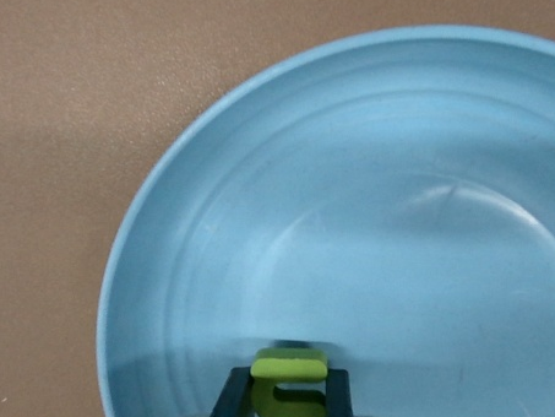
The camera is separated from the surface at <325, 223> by 155 millimeters.
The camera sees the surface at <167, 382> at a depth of 163 millimeters.
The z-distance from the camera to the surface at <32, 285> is 179 millimeters.
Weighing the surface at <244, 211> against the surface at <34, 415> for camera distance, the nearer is the surface at <244, 211>.
